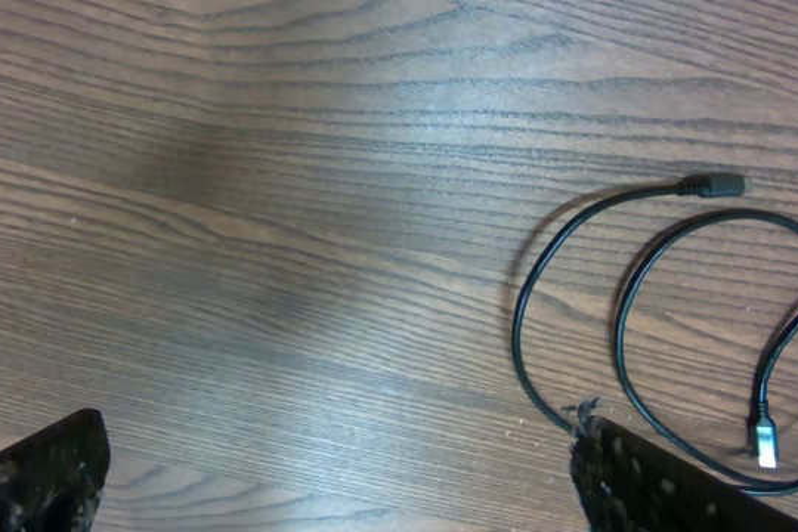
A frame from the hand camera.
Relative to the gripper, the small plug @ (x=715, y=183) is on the right.
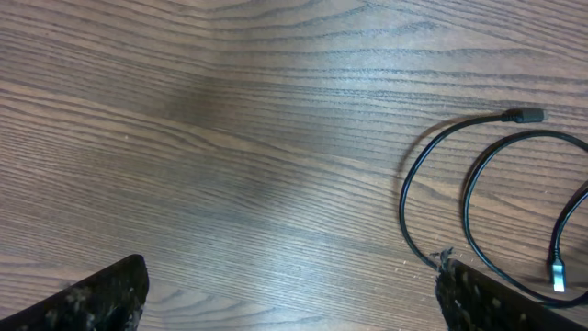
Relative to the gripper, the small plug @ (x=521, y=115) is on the right.
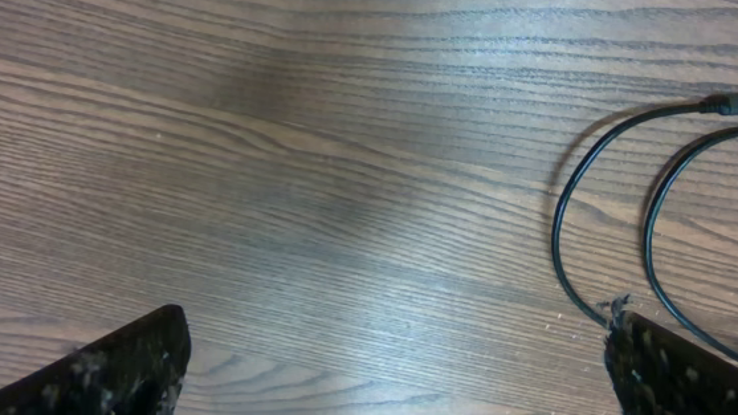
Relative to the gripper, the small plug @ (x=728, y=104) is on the right.
